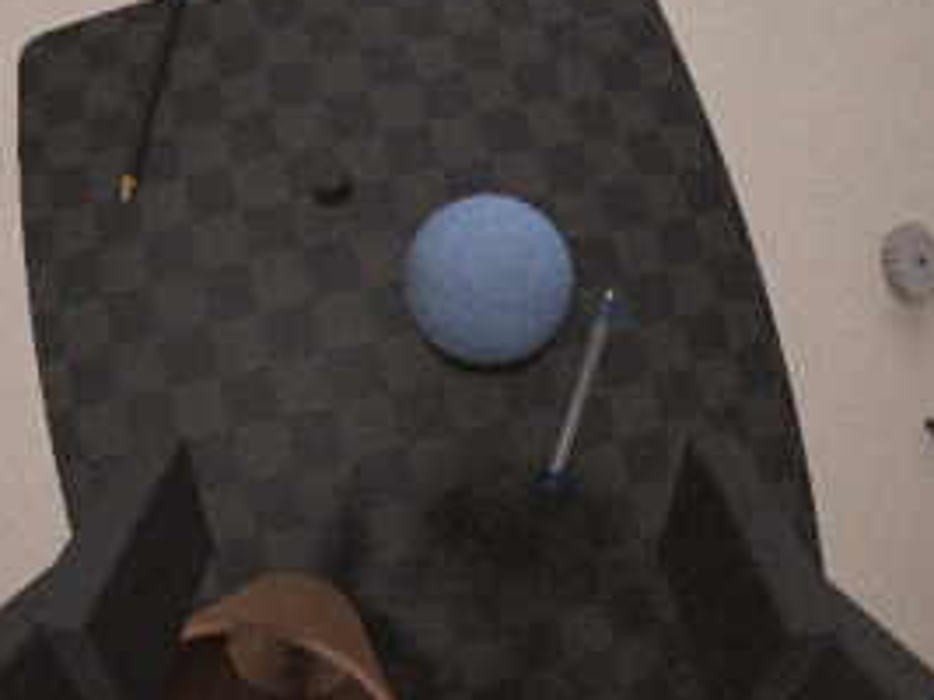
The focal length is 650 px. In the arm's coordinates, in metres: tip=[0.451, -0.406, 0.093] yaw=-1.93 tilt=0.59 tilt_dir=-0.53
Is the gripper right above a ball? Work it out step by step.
Ball: at (487, 278)
Where the gripper would land: (389, 446)
Gap right in the picture ≈ 0.031 m
Gap up in the picture ≈ 0.060 m
Picture right, in the arm's axes = (cos(yaw), sin(yaw)) = (cos(-1.93), sin(-1.93)) = (-0.352, -0.936)
Picture up, in the arm's axes = (-sin(yaw), cos(yaw)) = (0.936, -0.352)
Move = gap right · picture right + gap up · picture up = 0.031 · (-0.352, -0.936) + 0.060 · (0.936, -0.352) = (0.045, -0.050) m
Goal = tip + move = (0.451, -0.406) + (0.045, -0.050) = (0.496, -0.456) m
Length of the move = √(0.045² + (-0.050)²) = 0.067 m
Lined up (within 0.02 m)? 0.067 ≥ 0.02, so no
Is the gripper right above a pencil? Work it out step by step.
Pencil: at (152, 85)
Where the gripper would land: (389, 446)
Gap right in the picture ≈ -0.119 m
Gap up in the picture ≈ 0.165 m
Picture right, in the arm's axes = (cos(yaw), sin(yaw)) = (cos(-1.93), sin(-1.93)) = (-0.352, -0.936)
Picture up, in the arm's axes = (-sin(yaw), cos(yaw)) = (0.936, -0.352)
Move = gap right · picture right + gap up · picture up = -0.119 · (-0.352, -0.936) + 0.165 · (0.936, -0.352) = (0.196, 0.053) m
Goal = tip + move = (0.451, -0.406) + (0.196, 0.053) = (0.647, -0.353) m
Length of the move = √(0.196² + 0.053²) = 0.203 m
Lined up (within 0.02 m)? 0.203 ≥ 0.02, so no
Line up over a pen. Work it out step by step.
Pen: at (578, 400)
Where the gripper would land: (389, 446)
Gap right in the picture ≈ 0.083 m
Gap up in the picture ≈ 0.019 m
Picture right, in the arm's axes = (cos(yaw), sin(yaw)) = (cos(-1.93), sin(-1.93)) = (-0.352, -0.936)
Picture up, in the arm's axes = (-sin(yaw), cos(yaw)) = (0.936, -0.352)
Move = gap right · picture right + gap up · picture up = 0.083 · (-0.352, -0.936) + 0.019 · (0.936, -0.352) = (-0.011, -0.084) m
Goal = tip + move = (0.451, -0.406) + (-0.011, -0.084) = (0.440, -0.490) m
Length of the move = √((-0.011)² + (-0.084)²) = 0.085 m
Lined up before the move (within 0.02 m)? 0.085 ≥ 0.02, so no
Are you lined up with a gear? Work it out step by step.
Gear: at (911, 264)
Where the gripper would land: (389, 446)
Gap right in the picture ≈ 0.296 m
Gap up in the picture ≈ 0.091 m
Picture right, in the arm's axes = (cos(yaw), sin(yaw)) = (cos(-1.93), sin(-1.93)) = (-0.352, -0.936)
Picture up, in the arm's axes = (-sin(yaw), cos(yaw)) = (0.936, -0.352)
Move = gap right · picture right + gap up · picture up = 0.296 · (-0.352, -0.936) + 0.091 · (0.936, -0.352) = (-0.019, -0.309) m
Goal = tip + move = (0.451, -0.406) + (-0.019, -0.309) = (0.432, -0.715) m
Length of the move = √((-0.019)² + (-0.309)²) = 0.310 m
Lined up (within 0.02 m)? 0.310 ≥ 0.02, so no
